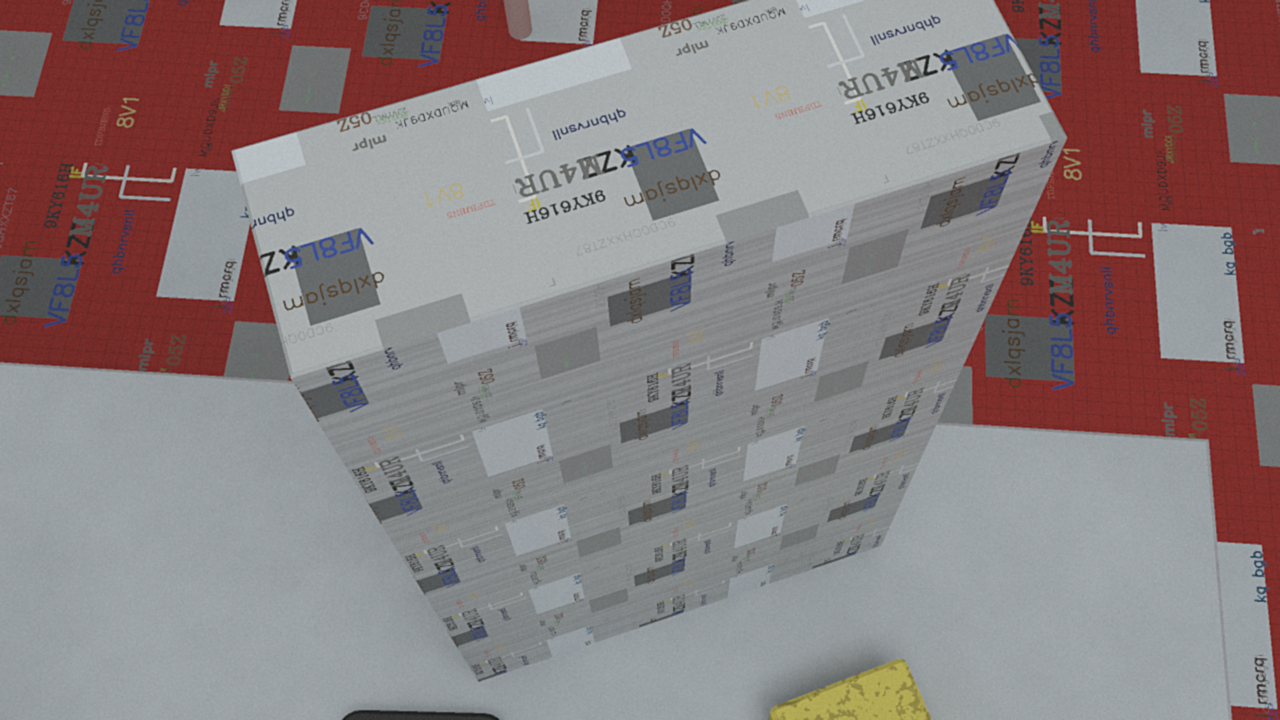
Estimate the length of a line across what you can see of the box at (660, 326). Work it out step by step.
Physical span: about 17.7 cm
Endpoints: (321, 426), (1029, 219)
Span in the image = sqrt((1029 - 321)^2 + (426 - 219)^2) = 738 px
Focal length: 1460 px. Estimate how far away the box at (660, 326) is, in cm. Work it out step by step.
Depth = focal length * physical span / span in the image = 1460 * 17.7 / 738 = 35.0 cm
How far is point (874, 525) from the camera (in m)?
0.582
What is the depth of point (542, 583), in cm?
50.2
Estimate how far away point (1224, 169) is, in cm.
163.8
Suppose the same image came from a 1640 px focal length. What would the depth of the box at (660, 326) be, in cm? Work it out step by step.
Depth = focal length * physical span / span in the image = 1640 * 17.7 / 738 = 39.3 cm
